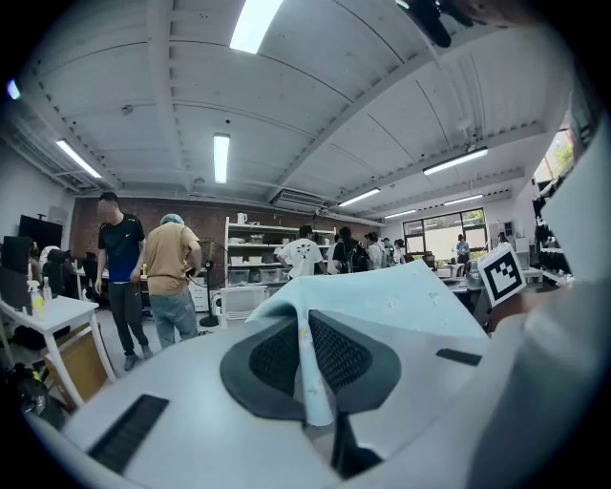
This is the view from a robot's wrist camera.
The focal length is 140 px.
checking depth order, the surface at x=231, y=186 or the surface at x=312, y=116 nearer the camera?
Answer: the surface at x=312, y=116
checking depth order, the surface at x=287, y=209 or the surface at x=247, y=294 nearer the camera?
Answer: the surface at x=247, y=294
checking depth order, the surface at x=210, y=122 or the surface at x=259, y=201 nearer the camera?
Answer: the surface at x=210, y=122
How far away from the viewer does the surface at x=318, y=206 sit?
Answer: about 4.16m
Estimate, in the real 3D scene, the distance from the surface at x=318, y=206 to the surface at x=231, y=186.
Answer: about 2.42m
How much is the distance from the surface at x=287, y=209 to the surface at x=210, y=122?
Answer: about 3.04m
